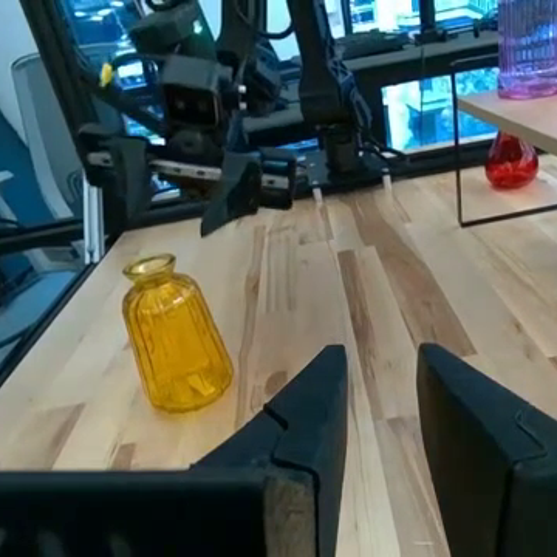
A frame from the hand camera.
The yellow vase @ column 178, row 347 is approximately 6 cm in width.
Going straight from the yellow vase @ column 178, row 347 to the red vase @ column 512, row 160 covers 50 cm.
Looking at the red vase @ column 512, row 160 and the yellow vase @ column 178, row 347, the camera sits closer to the yellow vase.
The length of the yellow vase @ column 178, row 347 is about 11 cm.
